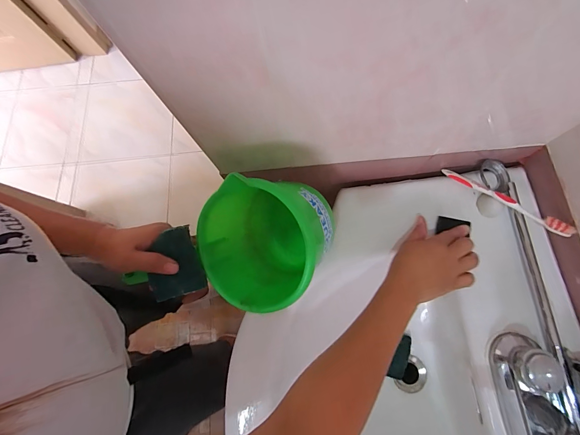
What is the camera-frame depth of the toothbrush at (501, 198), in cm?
44.7
